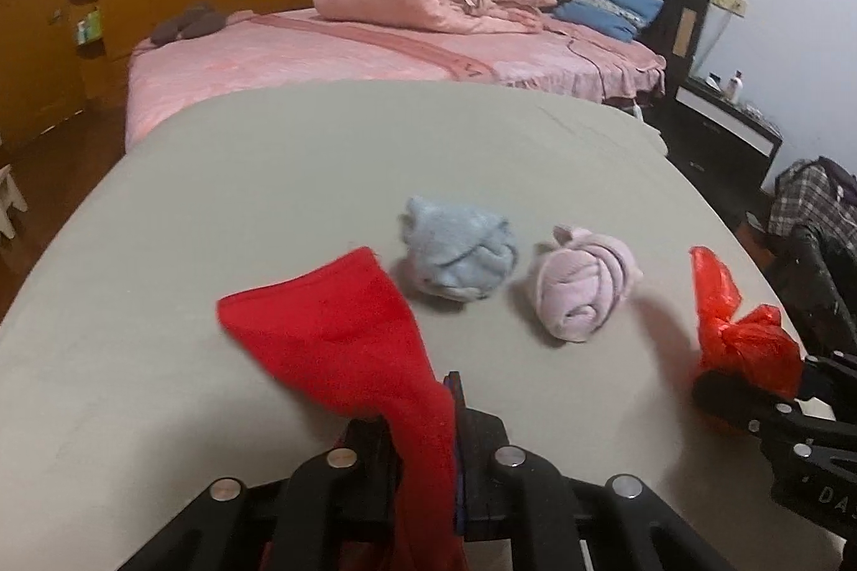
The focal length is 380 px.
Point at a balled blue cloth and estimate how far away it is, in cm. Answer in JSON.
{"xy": [460, 260], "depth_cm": 14.7}
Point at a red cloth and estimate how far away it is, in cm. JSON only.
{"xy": [330, 334], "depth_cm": 14.6}
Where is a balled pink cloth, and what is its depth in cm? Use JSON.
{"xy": [584, 286], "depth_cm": 14.7}
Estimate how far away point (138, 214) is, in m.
0.205
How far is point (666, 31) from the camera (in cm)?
117.9
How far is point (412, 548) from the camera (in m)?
0.066
